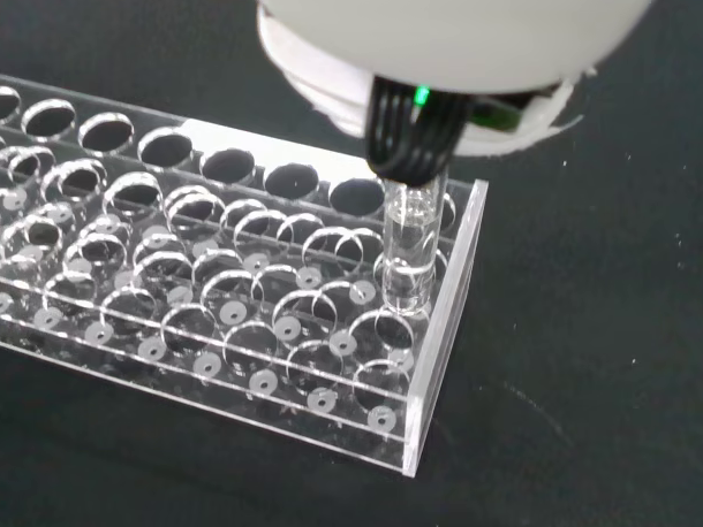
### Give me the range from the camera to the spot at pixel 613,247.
Along the camera's viewing axis, the spot at pixel 613,247 is 30.3 cm out.

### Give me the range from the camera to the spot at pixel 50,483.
Along the camera's viewing axis, the spot at pixel 50,483 is 25.7 cm out.

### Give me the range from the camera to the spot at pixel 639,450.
Along the camera's viewing axis, the spot at pixel 639,450 is 25.6 cm out.

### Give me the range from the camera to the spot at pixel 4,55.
Along the camera's viewing axis, the spot at pixel 4,55 is 38.2 cm out.

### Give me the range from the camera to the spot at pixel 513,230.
Along the camera's viewing axis, the spot at pixel 513,230 is 31.0 cm out.

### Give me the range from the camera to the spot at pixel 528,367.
Along the camera's viewing axis, the spot at pixel 528,367 is 27.5 cm out.

